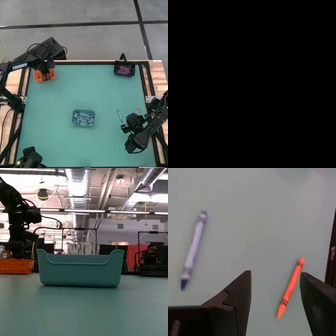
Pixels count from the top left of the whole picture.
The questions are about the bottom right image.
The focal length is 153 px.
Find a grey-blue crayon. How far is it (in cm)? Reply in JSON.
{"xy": [194, 249], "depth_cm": 15.9}
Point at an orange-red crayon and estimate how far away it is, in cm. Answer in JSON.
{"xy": [290, 289], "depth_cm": 18.7}
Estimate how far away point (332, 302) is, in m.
0.066
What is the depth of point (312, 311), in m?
0.085
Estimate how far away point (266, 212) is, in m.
0.217
